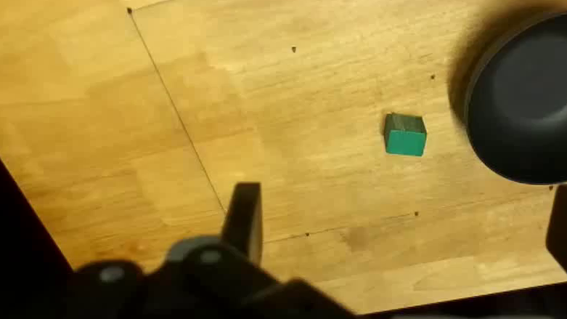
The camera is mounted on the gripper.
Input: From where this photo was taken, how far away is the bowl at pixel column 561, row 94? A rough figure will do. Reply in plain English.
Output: 21 inches or so.
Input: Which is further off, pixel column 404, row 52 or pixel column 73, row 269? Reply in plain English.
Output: The farther one is pixel column 73, row 269.
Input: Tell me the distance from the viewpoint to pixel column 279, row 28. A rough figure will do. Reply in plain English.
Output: Its depth is about 21 inches.
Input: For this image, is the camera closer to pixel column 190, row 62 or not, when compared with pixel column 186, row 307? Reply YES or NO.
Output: NO.
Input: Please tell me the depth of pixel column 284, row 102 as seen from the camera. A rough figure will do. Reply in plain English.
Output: Close to 23 inches.
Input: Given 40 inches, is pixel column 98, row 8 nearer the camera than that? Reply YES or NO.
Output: YES.
